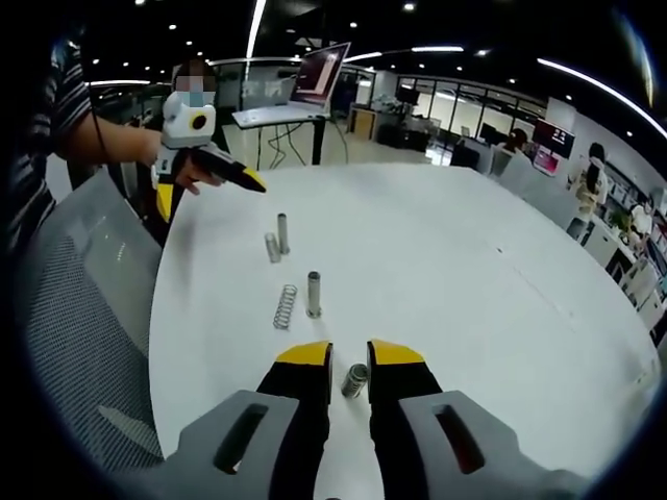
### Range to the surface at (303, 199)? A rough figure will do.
approx. 44 centimeters

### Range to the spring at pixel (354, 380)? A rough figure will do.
approx. 13 centimeters

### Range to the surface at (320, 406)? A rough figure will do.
approx. 6 centimeters

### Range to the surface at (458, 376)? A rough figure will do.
approx. 18 centimeters

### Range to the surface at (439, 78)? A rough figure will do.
approx. 390 centimeters

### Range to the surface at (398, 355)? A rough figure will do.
approx. 9 centimeters

